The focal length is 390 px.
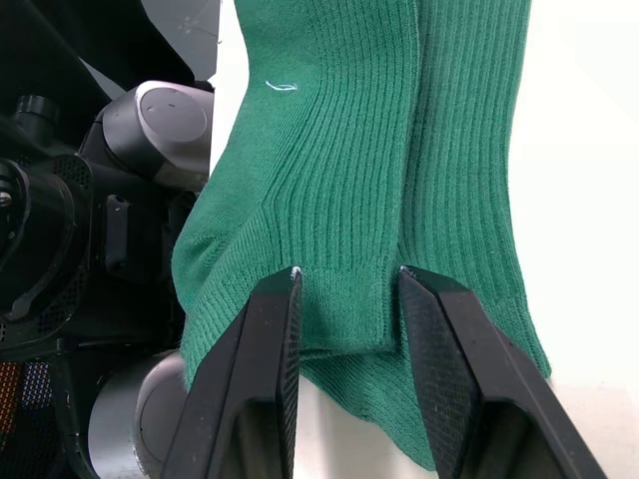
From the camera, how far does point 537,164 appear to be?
0.12 metres

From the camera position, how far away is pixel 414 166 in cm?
12.3

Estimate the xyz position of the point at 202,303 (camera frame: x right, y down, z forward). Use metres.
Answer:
(-0.035, 0.020, 0.118)

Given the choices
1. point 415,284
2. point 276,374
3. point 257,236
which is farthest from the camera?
point 257,236

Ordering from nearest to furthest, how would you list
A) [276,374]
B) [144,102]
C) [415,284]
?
[276,374]
[415,284]
[144,102]

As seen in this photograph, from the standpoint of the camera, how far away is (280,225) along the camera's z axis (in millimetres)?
119

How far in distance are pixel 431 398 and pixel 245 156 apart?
0.336 ft

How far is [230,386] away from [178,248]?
8.8 cm

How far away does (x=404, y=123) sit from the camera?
119mm

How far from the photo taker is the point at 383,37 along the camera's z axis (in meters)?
0.13

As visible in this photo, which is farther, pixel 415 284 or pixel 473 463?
pixel 415 284

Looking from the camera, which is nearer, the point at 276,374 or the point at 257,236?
the point at 276,374

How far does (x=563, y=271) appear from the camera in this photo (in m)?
0.11

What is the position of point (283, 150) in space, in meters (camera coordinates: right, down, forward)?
(-0.012, -0.029, 0.133)

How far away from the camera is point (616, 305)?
105 mm

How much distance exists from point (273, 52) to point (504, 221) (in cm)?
10.6

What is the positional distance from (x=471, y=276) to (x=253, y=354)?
0.07 metres

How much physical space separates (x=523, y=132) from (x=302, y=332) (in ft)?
0.31

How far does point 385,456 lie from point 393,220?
0.214 ft

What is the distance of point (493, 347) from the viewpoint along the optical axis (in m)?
0.06

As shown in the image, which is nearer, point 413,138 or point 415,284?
point 415,284

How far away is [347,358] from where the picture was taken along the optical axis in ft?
0.35

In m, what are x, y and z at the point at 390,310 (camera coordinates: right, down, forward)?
(0.018, 0.019, 0.099)
